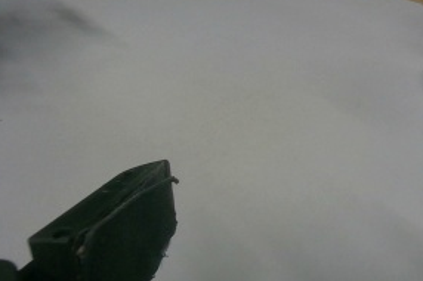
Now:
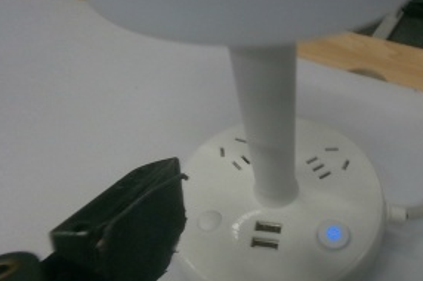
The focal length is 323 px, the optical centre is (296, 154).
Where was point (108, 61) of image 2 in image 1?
[343, 4]
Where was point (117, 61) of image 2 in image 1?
[350, 5]
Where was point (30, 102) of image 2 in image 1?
[296, 15]
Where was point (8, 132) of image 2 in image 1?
[287, 27]
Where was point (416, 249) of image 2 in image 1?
out of view
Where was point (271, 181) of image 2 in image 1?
out of view
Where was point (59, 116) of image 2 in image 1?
[319, 25]
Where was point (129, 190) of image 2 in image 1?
on the gripper
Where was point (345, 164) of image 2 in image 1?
out of view
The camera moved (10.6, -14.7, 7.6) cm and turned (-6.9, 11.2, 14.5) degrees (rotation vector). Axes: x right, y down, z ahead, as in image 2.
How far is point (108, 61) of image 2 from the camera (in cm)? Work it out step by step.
Match in image 1: (343, 4)
Lens distortion: small
Corrected for the turn = (343, 4) rotated by (6.9, -11.2, -14.5) degrees = (234, -46)
Disparity in x = 234 - 108 = 126 px
Pixels from centre = 234 - 296 = -62 px
Depth = (focal length * move right - pixels from centre * move ahead) / disparity = (323 * 10.6 - (-62) * 7.6) / 126 = (3423.8 - (-471.2)) / 126 = 3895 / 126 = 30.9 cm
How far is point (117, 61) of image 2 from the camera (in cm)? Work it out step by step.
Match in image 1: (350, 5)
Lens distortion: small
Corrected for the turn = (350, 5) rotated by (6.9, -11.2, -14.5) degrees = (242, -46)
Disparity in x = 242 - 117 = 125 px
Pixels from centre = 242 - 296 = -54 px
Depth = (focal length * move right - pixels from centre * move ahead) / disparity = (323 * 10.6 - (-54) * 7.6) / 125 = (3423.8 - (-410.4)) / 125 = 3834.2 / 125 = 30.7 cm
